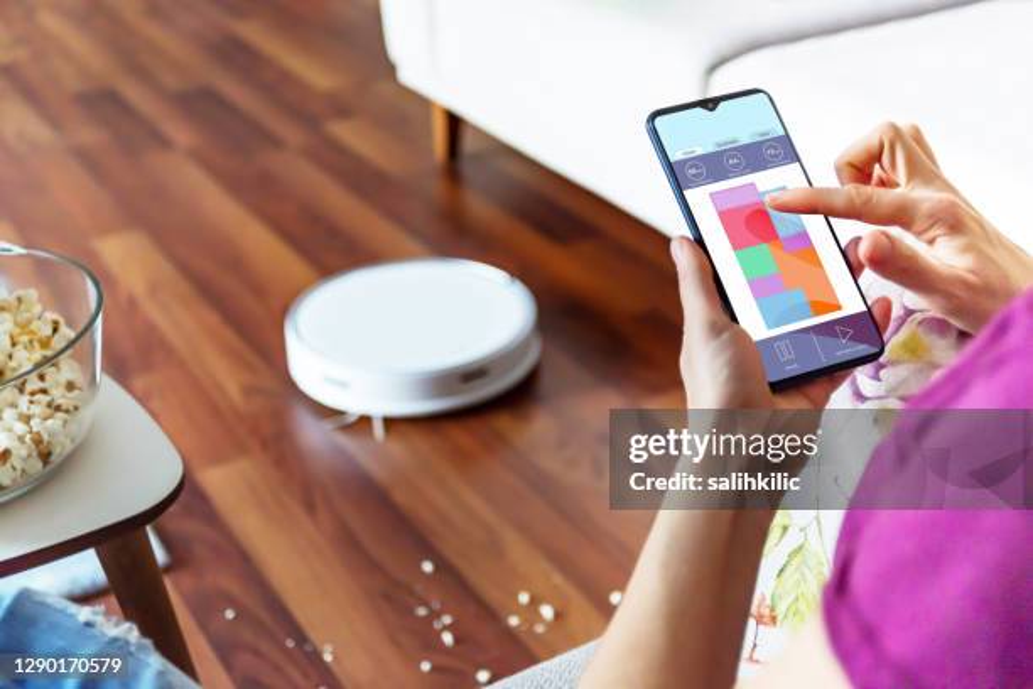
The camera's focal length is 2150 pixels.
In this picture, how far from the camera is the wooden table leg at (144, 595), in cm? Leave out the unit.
196.9
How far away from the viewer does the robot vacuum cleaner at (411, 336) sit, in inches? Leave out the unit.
113.5
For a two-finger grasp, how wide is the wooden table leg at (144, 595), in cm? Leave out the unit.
4.3
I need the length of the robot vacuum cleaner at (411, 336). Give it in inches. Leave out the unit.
13.1
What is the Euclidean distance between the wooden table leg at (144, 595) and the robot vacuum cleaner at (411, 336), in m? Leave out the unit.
0.965
